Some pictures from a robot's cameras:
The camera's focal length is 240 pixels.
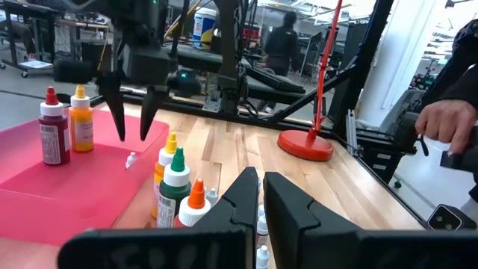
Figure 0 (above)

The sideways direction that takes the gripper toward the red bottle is left.
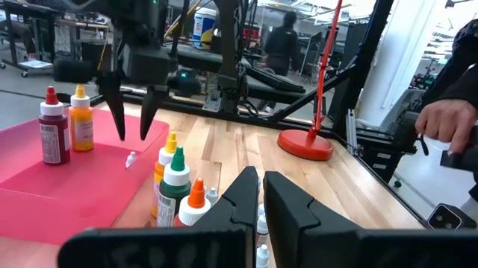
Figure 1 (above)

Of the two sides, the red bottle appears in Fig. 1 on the left.
